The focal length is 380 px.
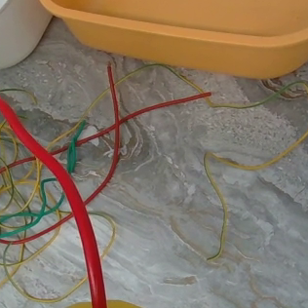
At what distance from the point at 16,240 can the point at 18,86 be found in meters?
0.163

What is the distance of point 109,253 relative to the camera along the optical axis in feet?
0.984

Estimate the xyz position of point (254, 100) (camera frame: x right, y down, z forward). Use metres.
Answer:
(0.081, -0.044, 0.330)

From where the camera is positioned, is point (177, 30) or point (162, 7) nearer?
point (177, 30)

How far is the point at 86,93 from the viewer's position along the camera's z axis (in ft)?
1.187

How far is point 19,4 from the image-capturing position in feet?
1.087

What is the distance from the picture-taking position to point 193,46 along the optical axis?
0.955 ft

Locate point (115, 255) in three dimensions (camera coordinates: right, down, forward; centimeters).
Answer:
(-3.1, 8.1, 29.9)

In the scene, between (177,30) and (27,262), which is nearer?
(177,30)

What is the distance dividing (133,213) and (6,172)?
0.425 ft

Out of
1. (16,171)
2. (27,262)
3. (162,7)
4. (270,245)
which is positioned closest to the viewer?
(270,245)

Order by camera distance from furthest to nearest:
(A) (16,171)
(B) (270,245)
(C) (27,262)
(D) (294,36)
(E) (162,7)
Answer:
(E) (162,7), (A) (16,171), (C) (27,262), (B) (270,245), (D) (294,36)

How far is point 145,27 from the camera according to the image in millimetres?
287

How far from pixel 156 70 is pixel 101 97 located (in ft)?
0.182

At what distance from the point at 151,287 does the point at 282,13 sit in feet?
0.835

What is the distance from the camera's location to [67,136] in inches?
13.67

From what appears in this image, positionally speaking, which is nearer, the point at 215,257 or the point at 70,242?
the point at 215,257

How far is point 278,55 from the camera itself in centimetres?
28.0

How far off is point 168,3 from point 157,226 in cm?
21.5

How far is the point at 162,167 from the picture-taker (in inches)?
12.65

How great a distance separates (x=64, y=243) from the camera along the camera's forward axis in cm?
30.9

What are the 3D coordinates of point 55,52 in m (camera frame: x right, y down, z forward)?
(-0.102, -0.105, 0.387)

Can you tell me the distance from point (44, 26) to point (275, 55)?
22.8 centimetres
